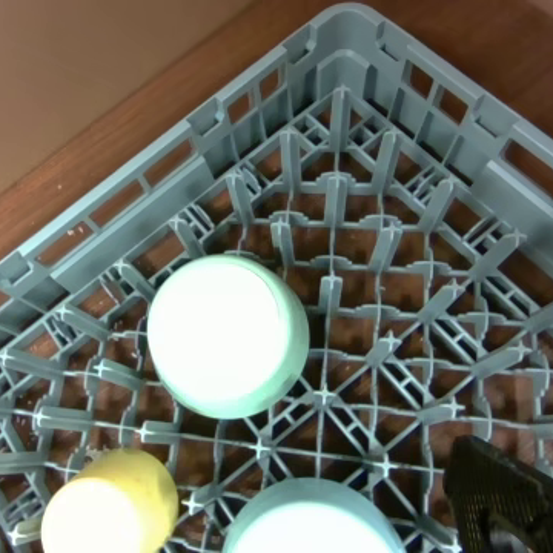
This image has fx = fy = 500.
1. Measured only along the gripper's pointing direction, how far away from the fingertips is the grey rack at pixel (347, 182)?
33.7cm
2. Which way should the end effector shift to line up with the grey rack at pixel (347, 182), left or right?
Right
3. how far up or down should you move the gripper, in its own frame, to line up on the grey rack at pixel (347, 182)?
Down by 3.0cm
